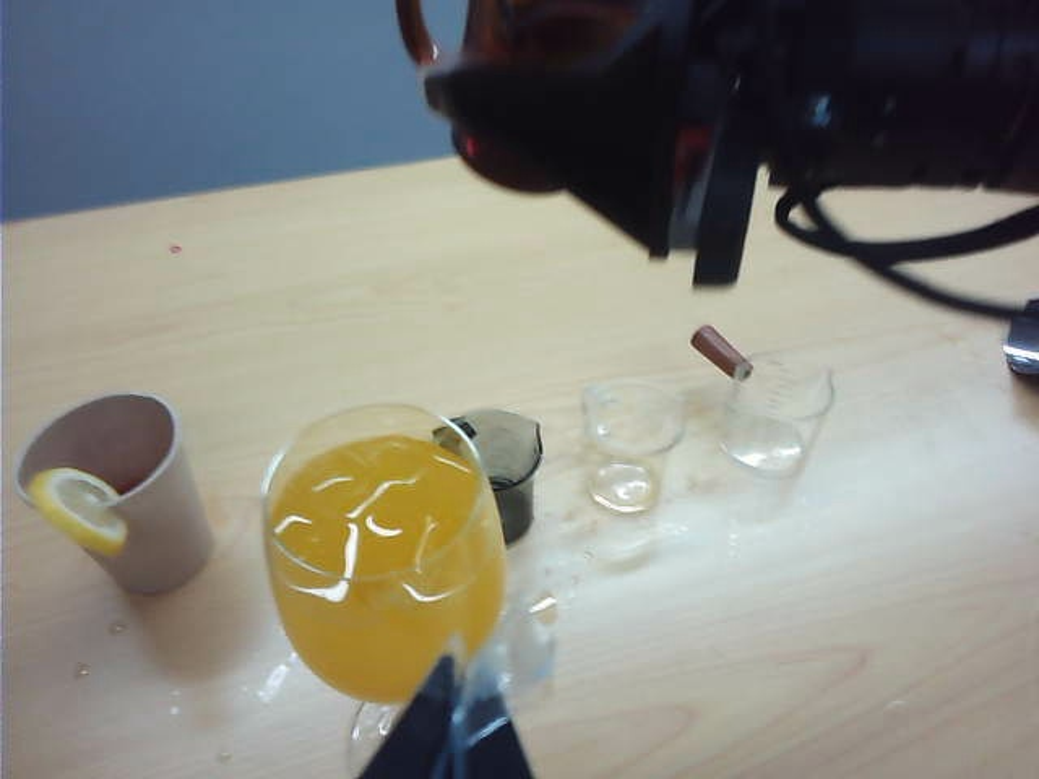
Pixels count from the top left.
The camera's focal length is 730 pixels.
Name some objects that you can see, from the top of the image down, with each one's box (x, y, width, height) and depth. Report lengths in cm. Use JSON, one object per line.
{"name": "small clear glass", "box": [721, 354, 113, 123], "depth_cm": 51.0}
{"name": "small clear glass", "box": [583, 380, 102, 133], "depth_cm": 50.4}
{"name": "brown cup", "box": [16, 393, 197, 201], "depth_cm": 40.1}
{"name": "wine glass", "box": [263, 404, 242, 367], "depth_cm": 21.8}
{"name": "lemon slice", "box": [28, 467, 99, 90], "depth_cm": 32.4}

